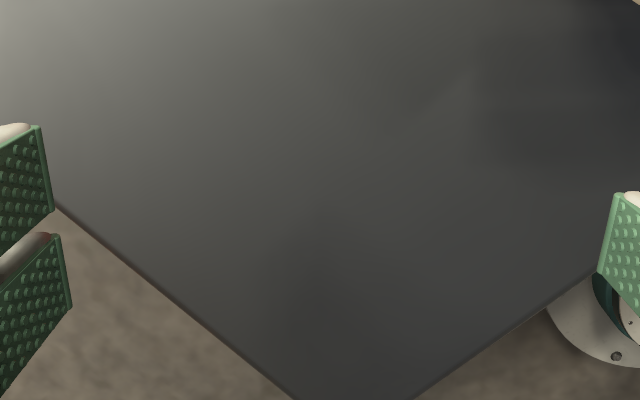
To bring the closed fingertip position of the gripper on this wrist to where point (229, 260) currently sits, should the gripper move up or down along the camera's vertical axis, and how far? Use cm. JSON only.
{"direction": "down", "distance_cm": 2.5}

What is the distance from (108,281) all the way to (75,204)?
114.2 centimetres

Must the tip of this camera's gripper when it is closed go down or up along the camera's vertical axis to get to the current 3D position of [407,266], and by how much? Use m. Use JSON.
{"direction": "down", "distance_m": 0.028}

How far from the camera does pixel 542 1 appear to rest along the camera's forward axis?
0.261 meters

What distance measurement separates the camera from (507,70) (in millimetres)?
273

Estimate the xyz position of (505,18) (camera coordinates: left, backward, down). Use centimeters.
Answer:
(-8.4, -26.4, -8.2)

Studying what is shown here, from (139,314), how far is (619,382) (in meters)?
1.196

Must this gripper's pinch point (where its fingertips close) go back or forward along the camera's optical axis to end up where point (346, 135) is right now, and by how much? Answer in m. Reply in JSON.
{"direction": "forward", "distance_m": 0.111}

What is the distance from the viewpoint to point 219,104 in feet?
0.923

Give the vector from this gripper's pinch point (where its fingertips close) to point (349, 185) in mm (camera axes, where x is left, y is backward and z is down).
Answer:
(-12, -121, -15)

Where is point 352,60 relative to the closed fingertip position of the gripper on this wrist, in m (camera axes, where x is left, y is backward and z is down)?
(-0.012, -0.097, -0.073)

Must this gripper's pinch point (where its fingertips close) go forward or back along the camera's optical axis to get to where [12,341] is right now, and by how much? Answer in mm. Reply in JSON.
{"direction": "back", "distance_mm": 22}

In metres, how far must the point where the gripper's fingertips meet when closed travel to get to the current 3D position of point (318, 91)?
0.119

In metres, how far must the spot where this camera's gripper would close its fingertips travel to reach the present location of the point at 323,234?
0.133

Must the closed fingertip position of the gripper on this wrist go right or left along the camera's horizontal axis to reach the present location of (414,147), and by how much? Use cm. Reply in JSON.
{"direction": "right", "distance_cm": 4.4}

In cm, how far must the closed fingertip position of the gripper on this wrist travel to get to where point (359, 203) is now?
12.6

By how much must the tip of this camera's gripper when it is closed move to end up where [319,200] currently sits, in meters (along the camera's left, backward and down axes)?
(0.003, -0.125, -0.008)

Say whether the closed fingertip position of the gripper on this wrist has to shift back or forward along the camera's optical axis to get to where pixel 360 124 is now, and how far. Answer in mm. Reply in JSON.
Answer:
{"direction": "forward", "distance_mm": 109}

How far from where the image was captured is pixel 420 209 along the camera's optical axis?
0.301 metres

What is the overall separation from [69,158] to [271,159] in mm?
102
